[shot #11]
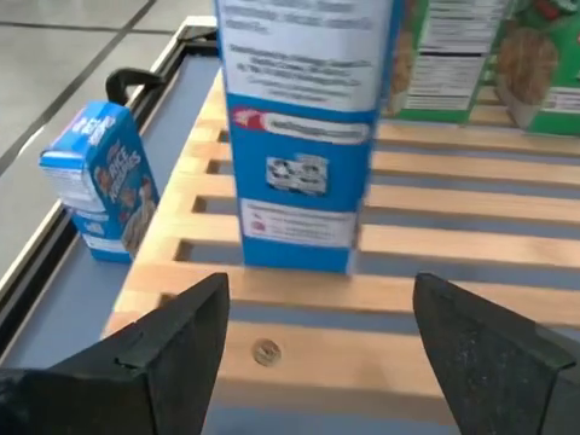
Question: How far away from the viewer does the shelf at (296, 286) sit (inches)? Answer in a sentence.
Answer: The estimated depth of the shelf at (296, 286) from the camera is 5.8 inches.

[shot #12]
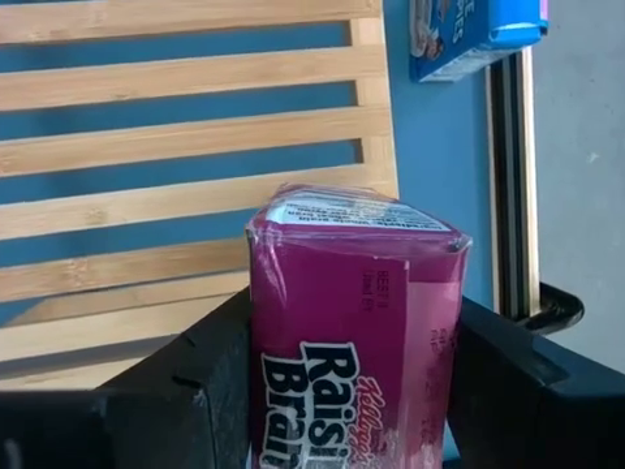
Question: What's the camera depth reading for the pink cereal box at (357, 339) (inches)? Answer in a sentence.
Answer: From the lens, the pink cereal box at (357, 339) is about 3.1 inches away.

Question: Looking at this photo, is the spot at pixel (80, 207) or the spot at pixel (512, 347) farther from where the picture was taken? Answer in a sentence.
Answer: When the spot at pixel (80, 207) and the spot at pixel (512, 347) are compared by camera distance, the farther is the spot at pixel (80, 207).

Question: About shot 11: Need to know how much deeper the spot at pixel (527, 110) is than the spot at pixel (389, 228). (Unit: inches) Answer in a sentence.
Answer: Depth-wise, the spot at pixel (527, 110) exceeds the spot at pixel (389, 228) by 2.0 inches.

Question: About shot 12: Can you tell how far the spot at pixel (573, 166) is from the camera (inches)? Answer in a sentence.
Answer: The estimated depth of the spot at pixel (573, 166) from the camera is 52.2 inches.

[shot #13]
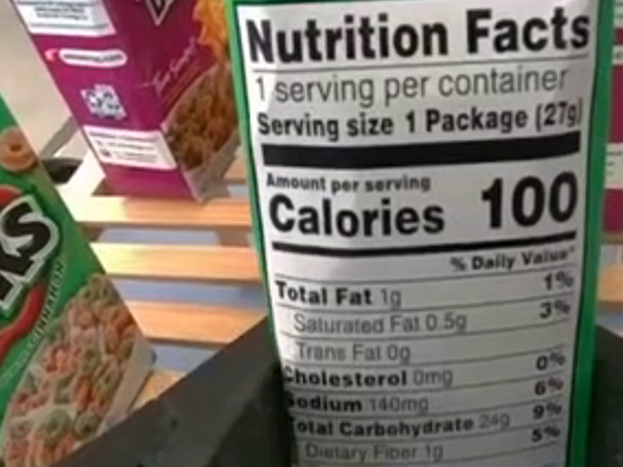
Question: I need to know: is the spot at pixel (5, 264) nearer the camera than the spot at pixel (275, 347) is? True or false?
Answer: False.

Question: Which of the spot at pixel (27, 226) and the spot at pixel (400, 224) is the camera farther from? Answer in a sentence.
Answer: As for the spot at pixel (27, 226) and the spot at pixel (400, 224), the farther away is the spot at pixel (27, 226).

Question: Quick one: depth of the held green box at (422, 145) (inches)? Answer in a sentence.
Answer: The held green box at (422, 145) has a depth from the camera of 2.7 inches.

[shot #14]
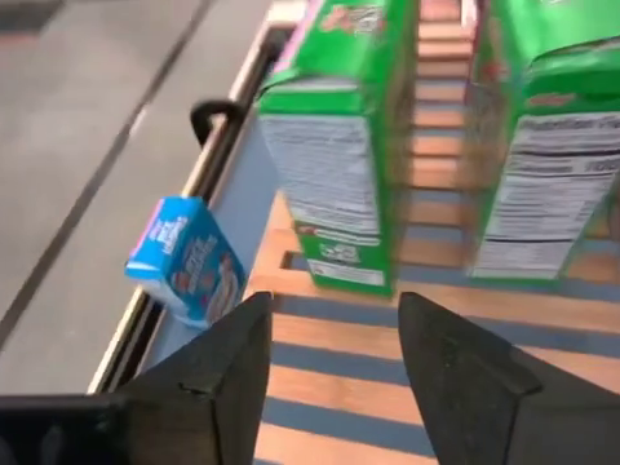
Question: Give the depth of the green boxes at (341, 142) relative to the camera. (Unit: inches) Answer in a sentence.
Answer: From the lens, the green boxes at (341, 142) are about 5.6 inches away.

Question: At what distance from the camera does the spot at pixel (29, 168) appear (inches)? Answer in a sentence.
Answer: In this image, the depth of the spot at pixel (29, 168) is roughly 78.1 inches.

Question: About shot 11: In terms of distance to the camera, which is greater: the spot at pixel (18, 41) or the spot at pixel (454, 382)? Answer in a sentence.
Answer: Between the spot at pixel (18, 41) and the spot at pixel (454, 382), the greater distance from the camera belongs to the spot at pixel (18, 41).

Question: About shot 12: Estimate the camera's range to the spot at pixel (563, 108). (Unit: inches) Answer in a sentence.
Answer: The distance between the lens and the spot at pixel (563, 108) is 51.1 inches.

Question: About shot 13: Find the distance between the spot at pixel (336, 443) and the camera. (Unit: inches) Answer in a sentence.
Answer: The z-distance from the camera to the spot at pixel (336, 443) is 3.3 inches.

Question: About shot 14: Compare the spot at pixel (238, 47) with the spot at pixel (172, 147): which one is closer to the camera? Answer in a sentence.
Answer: The spot at pixel (238, 47) and the spot at pixel (172, 147) differ in depth, and the closer of them is the spot at pixel (172, 147).

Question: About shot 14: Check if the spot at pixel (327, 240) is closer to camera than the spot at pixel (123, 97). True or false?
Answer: True.

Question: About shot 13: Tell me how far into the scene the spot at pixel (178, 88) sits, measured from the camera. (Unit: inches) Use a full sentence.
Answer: The camera's distance to the spot at pixel (178, 88) comes out to 10.3 inches.

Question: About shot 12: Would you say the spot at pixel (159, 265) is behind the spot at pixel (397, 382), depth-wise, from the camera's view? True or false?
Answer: True.

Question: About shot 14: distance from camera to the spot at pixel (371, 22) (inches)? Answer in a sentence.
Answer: From where the picture was taken, the spot at pixel (371, 22) is about 5.3 inches away.

